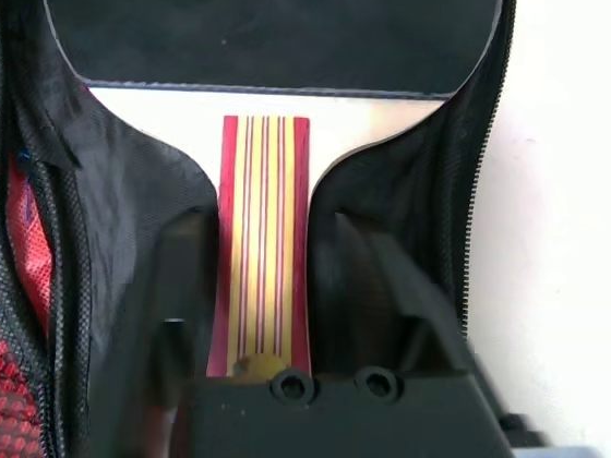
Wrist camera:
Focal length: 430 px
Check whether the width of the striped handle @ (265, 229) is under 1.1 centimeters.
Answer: no
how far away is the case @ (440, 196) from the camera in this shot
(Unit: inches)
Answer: 5.0 inches
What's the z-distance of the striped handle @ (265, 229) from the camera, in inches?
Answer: 4.6 inches
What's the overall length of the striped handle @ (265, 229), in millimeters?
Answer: 67 millimeters
